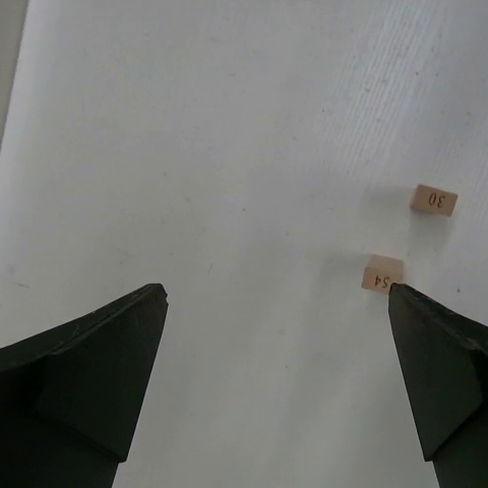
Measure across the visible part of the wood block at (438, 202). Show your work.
True size ≈ 2.5 cm
Opposite edges: (414, 196), (454, 206)
Apparent size = sqrt((454 - 414)^2 + (206 - 196)^2) = 41 px
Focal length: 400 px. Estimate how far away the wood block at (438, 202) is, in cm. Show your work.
Distance from the camera = focal length * true size / apparent size = 400 * 2.5 / 41 = 24.4 cm
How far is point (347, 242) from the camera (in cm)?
33.6
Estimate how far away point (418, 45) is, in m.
0.306
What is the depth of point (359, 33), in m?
0.316
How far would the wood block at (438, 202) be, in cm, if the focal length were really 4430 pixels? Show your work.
Distance from the camera = focal length * true size / apparent size = 4430 * 2.5 / 41 = 270.1 cm
